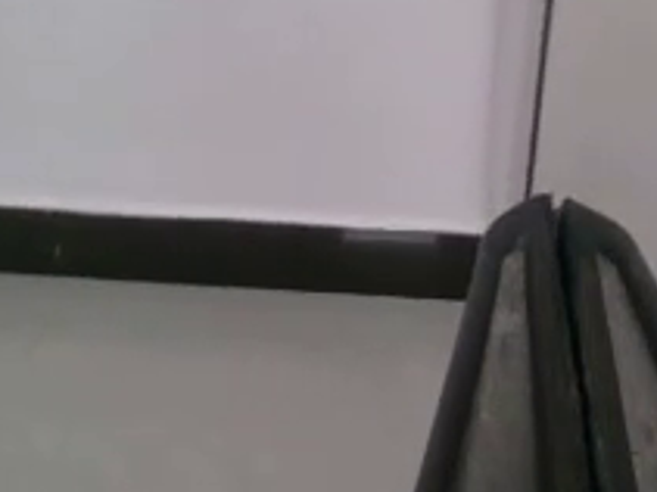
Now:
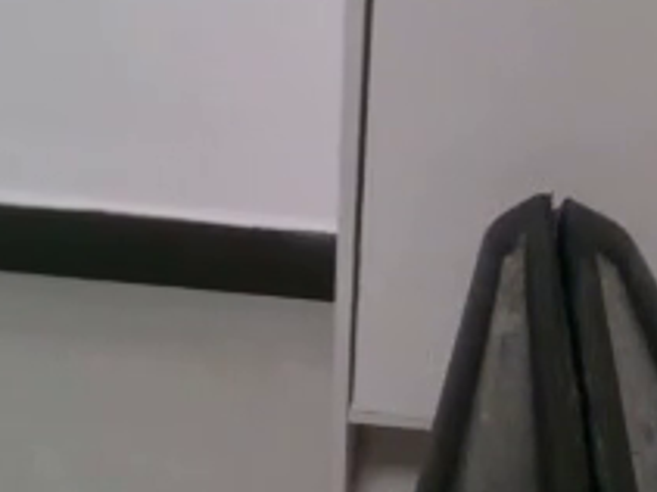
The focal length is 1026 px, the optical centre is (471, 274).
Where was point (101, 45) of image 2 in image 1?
[235, 57]
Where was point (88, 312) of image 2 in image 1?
[222, 319]
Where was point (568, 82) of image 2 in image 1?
out of view
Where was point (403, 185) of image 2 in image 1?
[575, 181]
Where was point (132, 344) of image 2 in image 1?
[267, 348]
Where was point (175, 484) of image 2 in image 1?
[323, 483]
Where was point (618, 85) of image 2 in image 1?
out of view
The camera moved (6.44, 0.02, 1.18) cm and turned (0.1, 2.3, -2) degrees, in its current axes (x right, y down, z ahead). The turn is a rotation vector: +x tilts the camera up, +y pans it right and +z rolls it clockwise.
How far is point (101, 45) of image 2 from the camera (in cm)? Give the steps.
In image 1: (235, 57)
Lens distortion: small
With the camera's turn undone = (235, 57) rotated by (-0.1, -2.3, 2) degrees = (199, 48)
Disparity in x = 199 - 101 = 98 px
Pixels from centre = 199 - 471 = -272 px
Depth = (focal length * move right - pixels from centre * move ahead) / disparity = (1026 * 6.44 - (-272) * 1.18) / 98 = (6607.44 - (-320.96)) / 98 = 6928.4 / 98 = 70.7 cm
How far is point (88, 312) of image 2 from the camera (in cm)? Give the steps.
In image 1: (222, 319)
Lens distortion: small
With the camera's turn undone = (222, 319) rotated by (-0.1, -2.3, 2) degrees = (176, 312)
Disparity in x = 176 - 88 = 88 px
Pixels from centre = 176 - 471 = -295 px
Depth = (focal length * move right - pixels from centre * move ahead) / disparity = (1026 * 6.44 - (-295) * 1.18) / 88 = (6607.44 - (-348.1)) / 88 = 6955.54 / 88 = 79.0 cm
